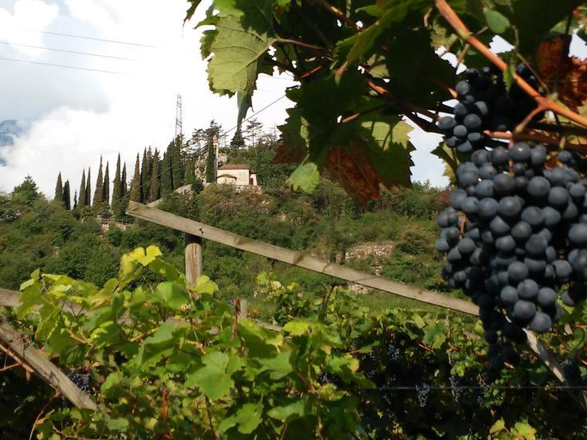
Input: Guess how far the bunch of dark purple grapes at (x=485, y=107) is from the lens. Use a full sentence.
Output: The bunch of dark purple grapes at (x=485, y=107) sits 790 mm from the camera.
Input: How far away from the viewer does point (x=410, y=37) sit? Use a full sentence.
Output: Point (x=410, y=37) appears at a camera distance of 899 mm.
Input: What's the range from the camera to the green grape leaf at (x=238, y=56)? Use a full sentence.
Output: Measured from the camera, the green grape leaf at (x=238, y=56) is 1059 mm away.
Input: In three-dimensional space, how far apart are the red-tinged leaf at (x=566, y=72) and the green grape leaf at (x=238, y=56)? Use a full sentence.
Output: The vector from the red-tinged leaf at (x=566, y=72) to the green grape leaf at (x=238, y=56) has a length of 399 mm.
